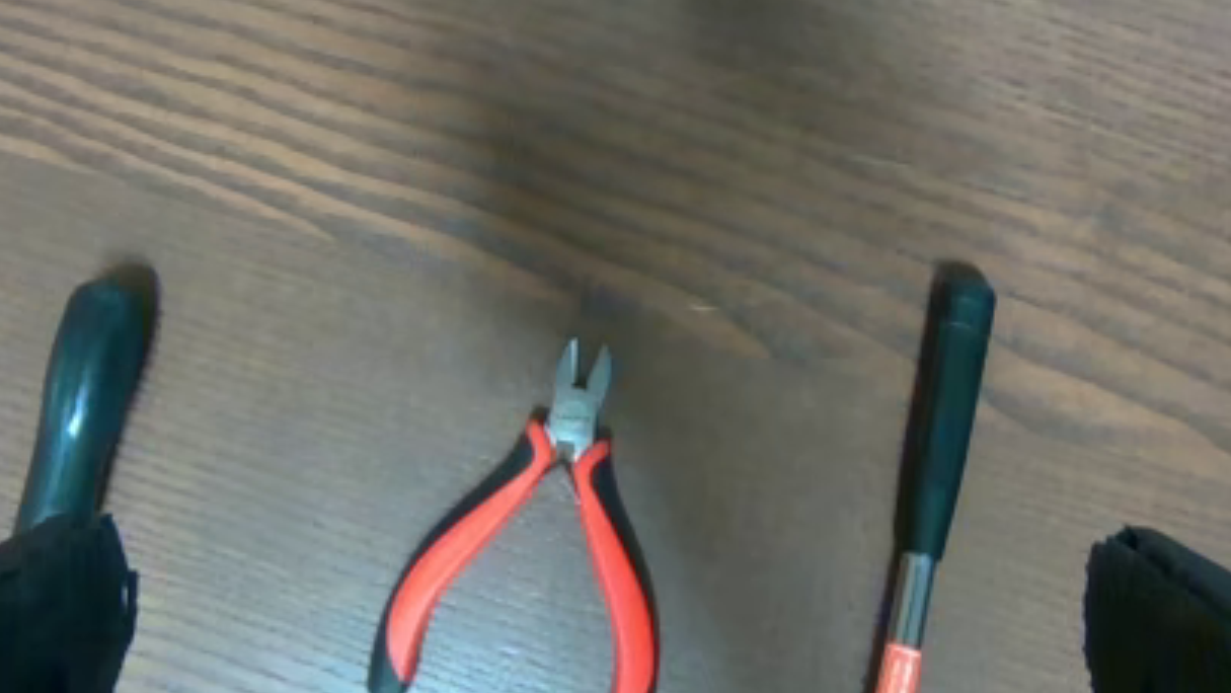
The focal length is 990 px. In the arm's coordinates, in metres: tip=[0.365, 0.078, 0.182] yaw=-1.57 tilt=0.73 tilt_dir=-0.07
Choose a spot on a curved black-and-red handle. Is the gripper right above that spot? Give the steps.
Curved black-and-red handle: pixel (472, 524)
Going straight down, the gripper lands at: (565, 527)
Offset right in the picture ≈ -0.025 m
Offset up in the picture ≈ 0.001 m
Picture right, in the arm's axes = (cos(yaw), sin(yaw)) = (cos(-1.57), sin(-1.57)) = (0.001, -1.000)
Picture up, in the arm's axes = (-sin(yaw), cos(yaw)) = (1.000, 0.001)
Move = offset right × picture right + offset up × picture up = -0.025 × (0.001, -1.000) + 0.001 × (1.000, 0.001) = (0.001, 0.025) m
New position = tip + move = (0.365, 0.078) + (0.001, 0.025) = (0.366, 0.103) m
Length of the move = √(0.001² + 0.025²) = 0.025 m
Lined up (within 0.02 m)? 0.025 ≥ 0.02, so no
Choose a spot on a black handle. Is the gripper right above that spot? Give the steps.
Black handle: pixel (101, 344)
Going straight down, the gripper lands at: (565, 527)
Offset right in the picture ≈ -0.127 m
Offset up in the picture ≈ 0.046 m
Picture right, in the arm's axes = (cos(yaw), sin(yaw)) = (cos(-1.57), sin(-1.57)) = (0.001, -1.000)
Picture up, in the arm's axes = (-sin(yaw), cos(yaw)) = (1.000, 0.001)
Move = offset right × picture right + offset up × picture up = -0.127 × (0.001, -1.000) + 0.046 × (1.000, 0.001) = (0.046, 0.127) m
New position = tip + move = (0.365, 0.078) + (0.046, 0.127) = (0.411, 0.205) m
Length of the move = √(0.046² + 0.127²) = 0.135 m
Lined up (within 0.02 m)? 0.135 ≥ 0.02, so no
